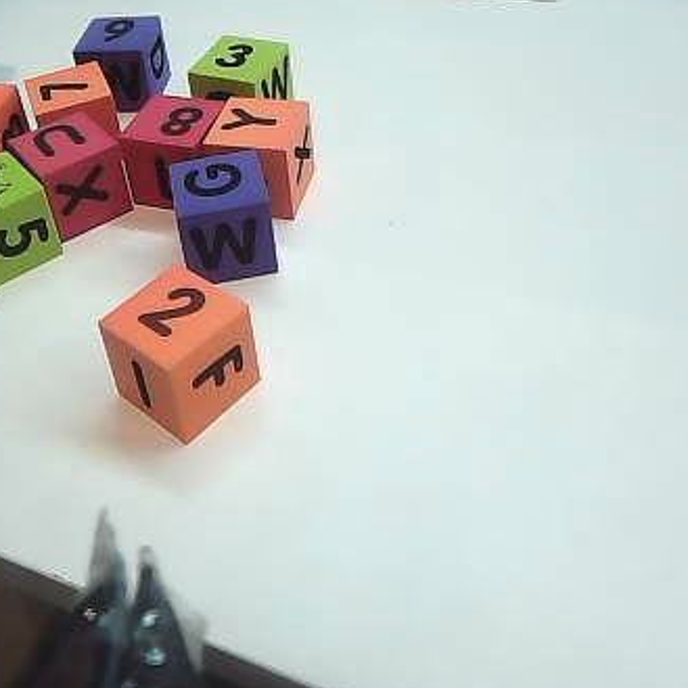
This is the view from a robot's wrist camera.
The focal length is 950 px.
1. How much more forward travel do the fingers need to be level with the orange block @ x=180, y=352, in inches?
10.2 inches
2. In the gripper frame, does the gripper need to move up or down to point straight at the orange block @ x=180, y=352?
down
